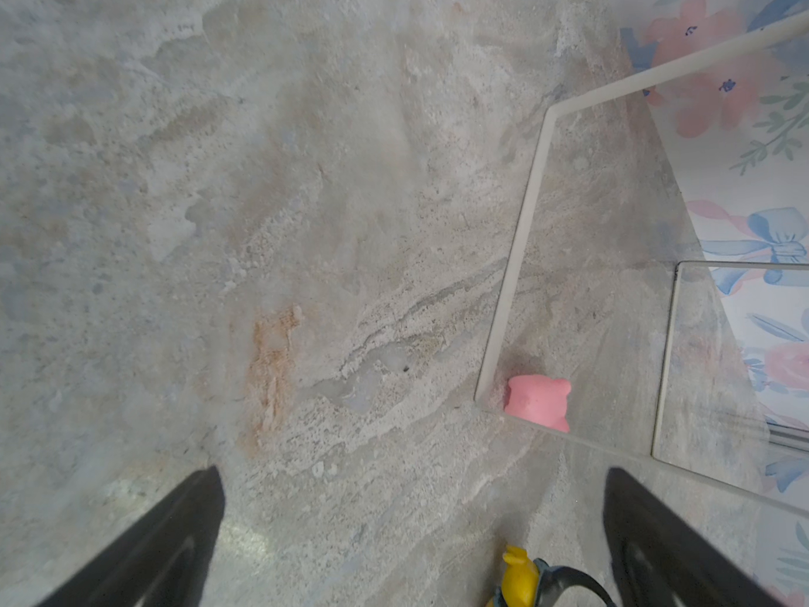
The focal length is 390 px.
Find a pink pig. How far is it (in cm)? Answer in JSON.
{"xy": [537, 395], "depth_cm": 23.8}
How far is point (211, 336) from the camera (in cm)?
14.8
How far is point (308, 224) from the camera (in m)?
0.172
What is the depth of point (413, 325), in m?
0.208
